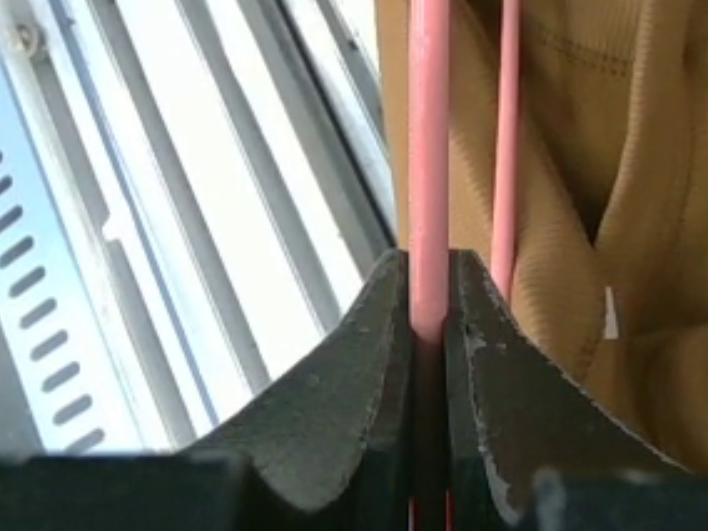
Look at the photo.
Query: Is the gap between the camera and the surface at (270, 76) smaller than 10 centimeters?
Result: Nope.
Query: What's the camera's distance to the surface at (160, 432) (centimetres)?
Result: I'd estimate 30.3 centimeters.
Query: What's the depth to the surface at (537, 223) (centimetres)?
Result: That's 19.2 centimeters.
Query: Compare the surface at (617, 53) with the surface at (295, 352): which one is closer to the camera?
Result: That would be the surface at (617, 53).
Query: Can you tell if the surface at (587, 210) is more than 11 centimeters away from the camera?
Result: Yep.
Query: Could you estimate how far the surface at (664, 449) is from the camera (centimetres)?
Result: Roughly 20.3 centimeters from the viewpoint.
